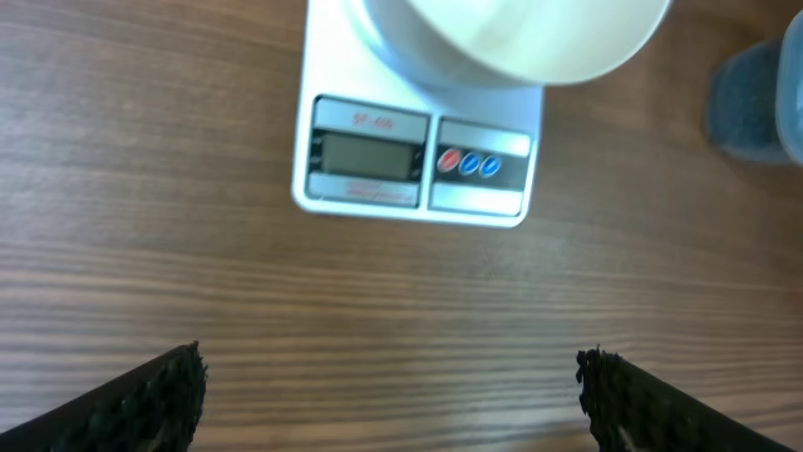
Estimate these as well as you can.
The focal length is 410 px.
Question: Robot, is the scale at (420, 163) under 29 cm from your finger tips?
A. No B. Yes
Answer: B.

